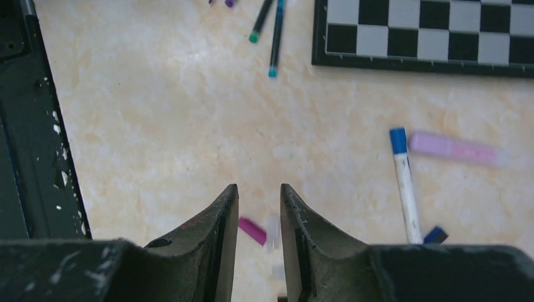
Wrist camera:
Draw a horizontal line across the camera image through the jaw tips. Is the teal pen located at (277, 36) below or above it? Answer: above
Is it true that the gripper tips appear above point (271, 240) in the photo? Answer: yes
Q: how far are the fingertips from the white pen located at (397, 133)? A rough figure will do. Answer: about 24cm
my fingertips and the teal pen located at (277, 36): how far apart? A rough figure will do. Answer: about 24cm
